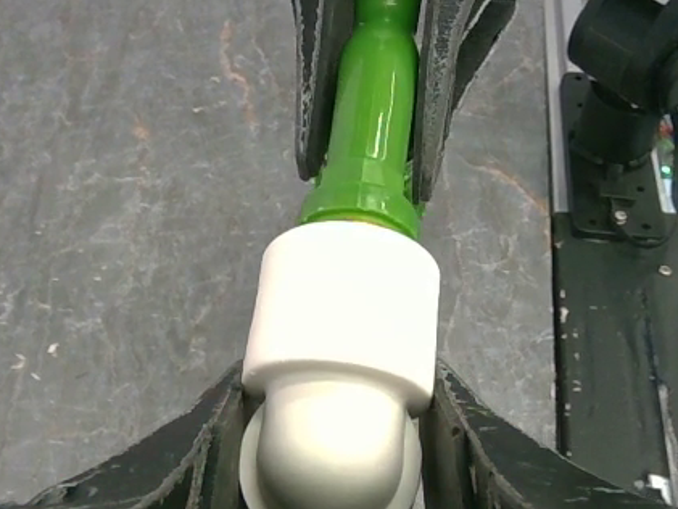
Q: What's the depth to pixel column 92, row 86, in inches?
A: 25.2 in or so.
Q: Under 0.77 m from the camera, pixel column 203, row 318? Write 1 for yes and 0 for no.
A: 1
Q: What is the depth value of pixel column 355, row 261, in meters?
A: Maybe 0.116 m.
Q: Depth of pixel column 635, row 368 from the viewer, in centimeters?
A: Looks like 41.4 cm.
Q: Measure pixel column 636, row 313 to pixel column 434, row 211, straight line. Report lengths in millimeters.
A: Close to 171 mm.
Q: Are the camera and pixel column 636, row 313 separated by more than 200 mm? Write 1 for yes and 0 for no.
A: 1
